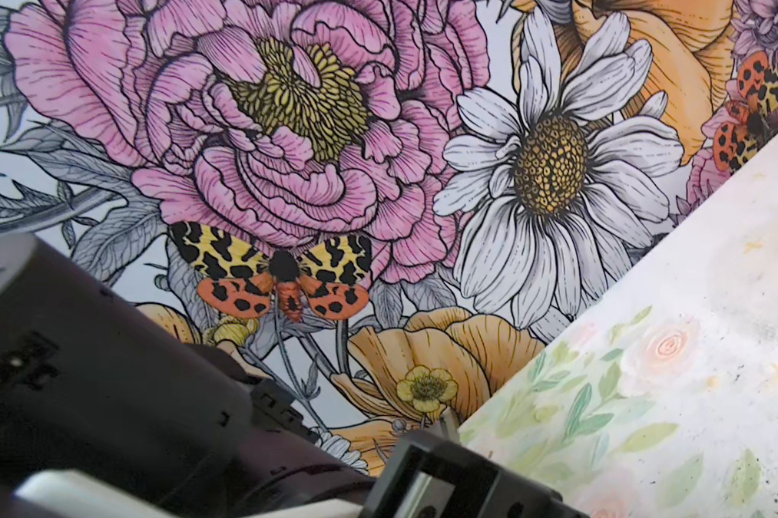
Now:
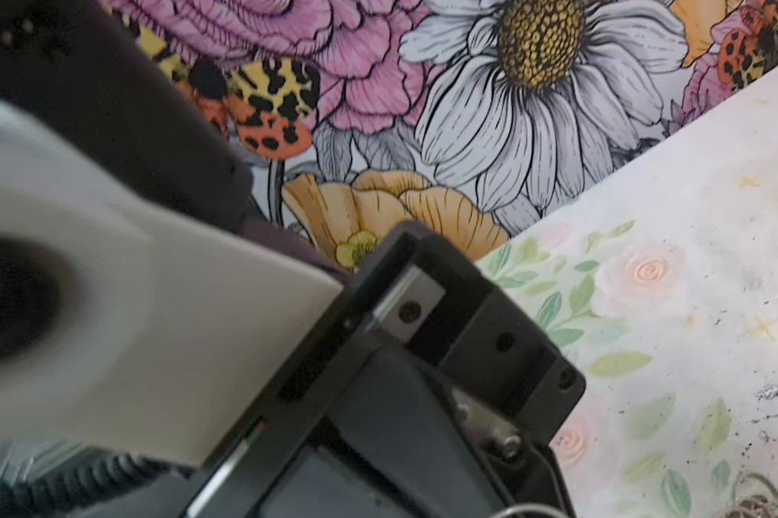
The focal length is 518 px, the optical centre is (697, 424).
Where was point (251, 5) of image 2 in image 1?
[313, 200]
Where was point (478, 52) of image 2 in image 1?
[499, 194]
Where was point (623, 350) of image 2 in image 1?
[650, 423]
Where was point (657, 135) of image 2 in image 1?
[667, 228]
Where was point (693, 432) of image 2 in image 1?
[724, 488]
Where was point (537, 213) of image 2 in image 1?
[568, 320]
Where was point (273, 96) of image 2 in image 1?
[334, 268]
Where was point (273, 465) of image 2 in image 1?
moved
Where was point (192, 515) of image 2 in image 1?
moved
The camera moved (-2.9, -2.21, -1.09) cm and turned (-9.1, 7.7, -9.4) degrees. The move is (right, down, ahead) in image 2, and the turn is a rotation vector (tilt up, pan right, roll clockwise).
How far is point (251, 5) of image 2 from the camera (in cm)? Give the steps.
Same point in image 1: (313, 200)
Lens distortion: small, but non-square pixels can throw off triangulation
Depth ≈ 42.2 cm
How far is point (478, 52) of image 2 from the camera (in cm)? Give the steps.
Same point in image 1: (499, 194)
Lens distortion: small, but non-square pixels can throw off triangulation
Depth ≈ 51.2 cm
